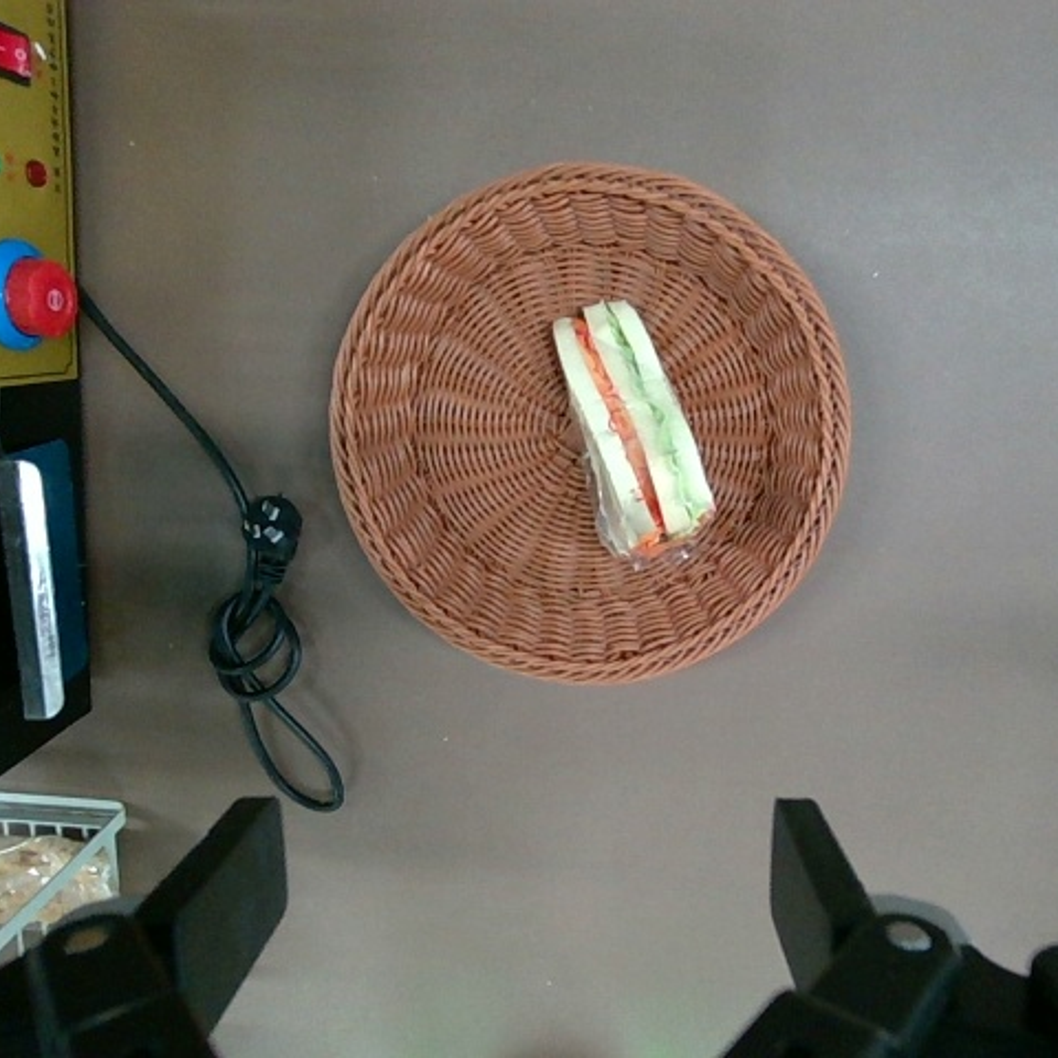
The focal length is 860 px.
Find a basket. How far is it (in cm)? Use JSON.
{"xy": [457, 450], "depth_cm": 52.6}
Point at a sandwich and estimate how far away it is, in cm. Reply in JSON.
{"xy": [644, 457], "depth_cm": 43.1}
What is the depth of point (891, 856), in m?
0.601
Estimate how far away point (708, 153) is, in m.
0.491
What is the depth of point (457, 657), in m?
0.577
